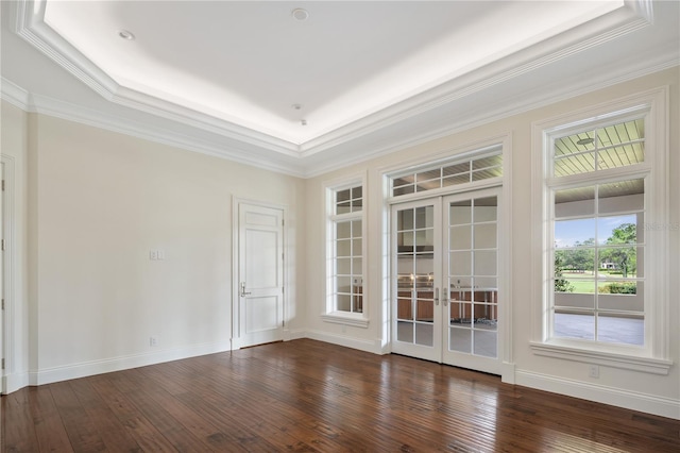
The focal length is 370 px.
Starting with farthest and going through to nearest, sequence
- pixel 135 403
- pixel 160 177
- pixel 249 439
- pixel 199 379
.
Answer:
pixel 160 177, pixel 199 379, pixel 135 403, pixel 249 439

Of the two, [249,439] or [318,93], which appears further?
[318,93]

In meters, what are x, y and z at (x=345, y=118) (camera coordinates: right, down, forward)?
(0.08, -1.56, 5.38)

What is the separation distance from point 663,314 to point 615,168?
1.32 meters

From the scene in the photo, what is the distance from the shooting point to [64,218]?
13.4 ft

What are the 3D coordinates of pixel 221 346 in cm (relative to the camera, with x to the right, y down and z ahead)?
(-172, 174, 539)

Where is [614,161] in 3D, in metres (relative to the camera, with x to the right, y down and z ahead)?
(2.71, -0.65, 3.66)

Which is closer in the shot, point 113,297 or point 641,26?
point 641,26

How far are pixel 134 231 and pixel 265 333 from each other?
2.53 meters

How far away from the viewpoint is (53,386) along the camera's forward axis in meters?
3.83

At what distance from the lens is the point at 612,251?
3.53 metres

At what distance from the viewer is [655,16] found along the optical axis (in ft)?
9.02

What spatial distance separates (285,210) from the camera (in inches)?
252

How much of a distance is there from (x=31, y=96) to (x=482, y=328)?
555 centimetres

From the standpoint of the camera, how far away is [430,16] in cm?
317

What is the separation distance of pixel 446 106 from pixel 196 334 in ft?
14.4

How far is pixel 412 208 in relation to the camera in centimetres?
521

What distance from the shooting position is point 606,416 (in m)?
3.10

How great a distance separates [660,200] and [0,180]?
6127mm

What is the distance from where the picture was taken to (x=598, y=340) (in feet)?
11.5

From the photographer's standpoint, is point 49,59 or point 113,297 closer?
point 49,59

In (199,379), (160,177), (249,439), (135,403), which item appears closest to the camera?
(249,439)

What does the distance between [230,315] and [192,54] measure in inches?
140
